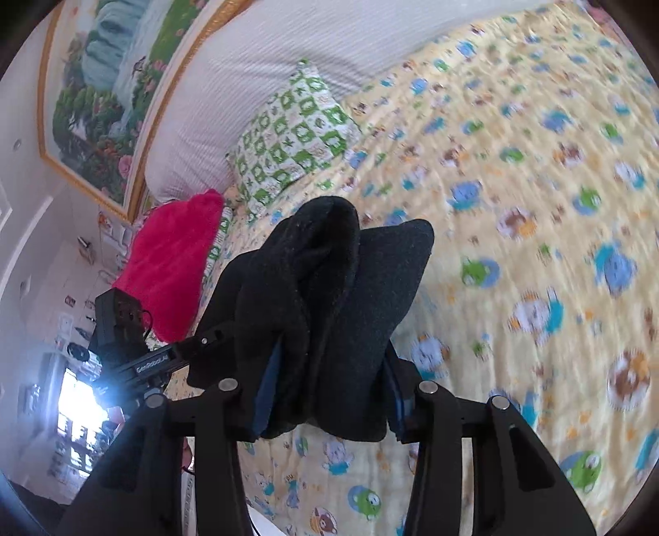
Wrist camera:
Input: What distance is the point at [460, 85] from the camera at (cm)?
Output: 25.2
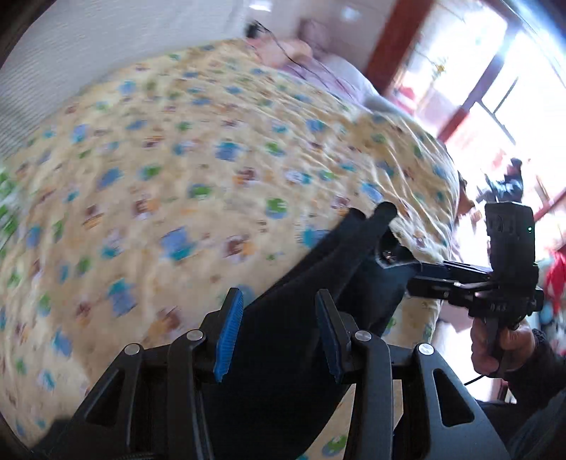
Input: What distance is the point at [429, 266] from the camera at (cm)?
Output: 20.7
